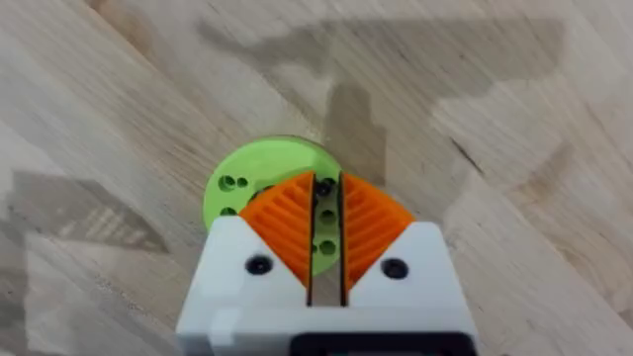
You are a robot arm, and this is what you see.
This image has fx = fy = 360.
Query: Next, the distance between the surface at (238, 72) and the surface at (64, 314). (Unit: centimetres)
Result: They're about 21.6 cm apart.
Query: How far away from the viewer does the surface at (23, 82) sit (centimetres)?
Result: 21.4 cm or so.
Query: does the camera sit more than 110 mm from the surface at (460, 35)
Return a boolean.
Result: True
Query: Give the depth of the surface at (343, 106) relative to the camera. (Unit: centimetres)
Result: It's about 21.2 cm away.
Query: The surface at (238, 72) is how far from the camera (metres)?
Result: Its depth is about 0.209 m.
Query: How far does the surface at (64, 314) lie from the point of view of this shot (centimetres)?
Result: Its depth is about 25.9 cm.
